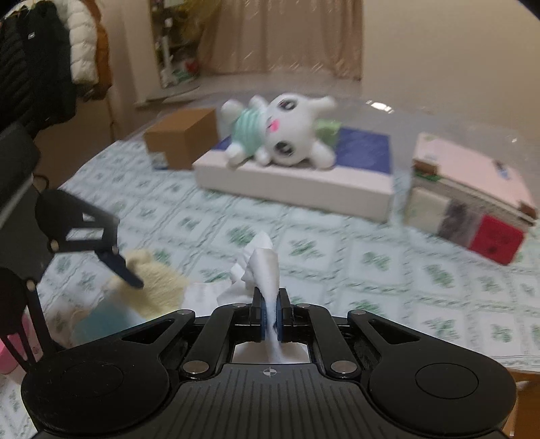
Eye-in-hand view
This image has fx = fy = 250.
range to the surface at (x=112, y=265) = 0.19 metres
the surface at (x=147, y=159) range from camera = 0.60 metres
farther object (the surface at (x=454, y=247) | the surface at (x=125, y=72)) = the surface at (x=125, y=72)
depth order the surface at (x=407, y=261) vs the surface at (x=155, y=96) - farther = the surface at (x=155, y=96)
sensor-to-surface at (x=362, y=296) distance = 0.28 metres
